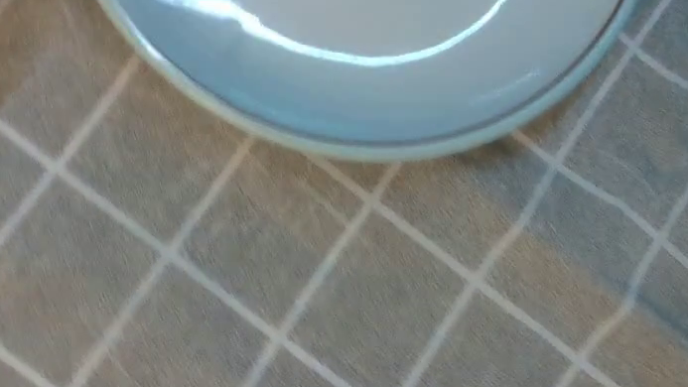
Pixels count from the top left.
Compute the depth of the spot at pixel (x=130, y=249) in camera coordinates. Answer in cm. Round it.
about 25 cm
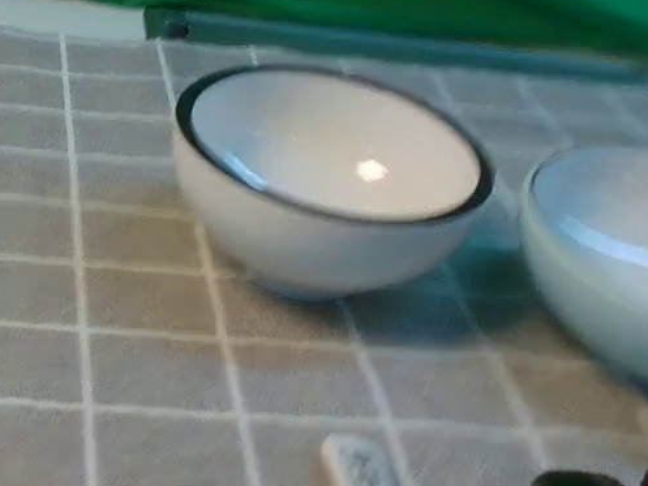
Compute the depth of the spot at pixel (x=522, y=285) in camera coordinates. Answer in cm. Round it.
about 46 cm
